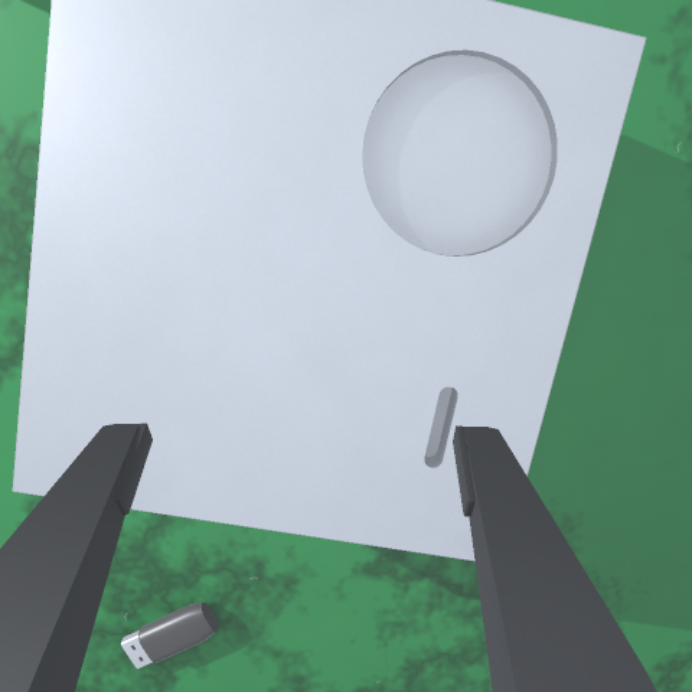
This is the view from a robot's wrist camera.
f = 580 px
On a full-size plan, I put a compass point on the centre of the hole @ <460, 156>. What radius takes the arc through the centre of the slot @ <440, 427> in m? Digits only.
0.071
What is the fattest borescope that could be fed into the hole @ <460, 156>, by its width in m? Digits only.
0.049
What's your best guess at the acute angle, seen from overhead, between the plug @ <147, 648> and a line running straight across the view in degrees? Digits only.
26
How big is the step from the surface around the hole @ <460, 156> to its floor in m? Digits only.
0.004
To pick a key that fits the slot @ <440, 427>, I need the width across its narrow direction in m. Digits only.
0.005
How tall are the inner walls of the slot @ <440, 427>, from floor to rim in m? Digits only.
0.008
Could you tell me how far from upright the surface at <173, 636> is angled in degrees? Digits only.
88
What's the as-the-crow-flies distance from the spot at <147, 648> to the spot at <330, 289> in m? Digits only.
0.186
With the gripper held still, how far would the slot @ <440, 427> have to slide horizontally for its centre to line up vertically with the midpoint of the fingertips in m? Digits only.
0.038
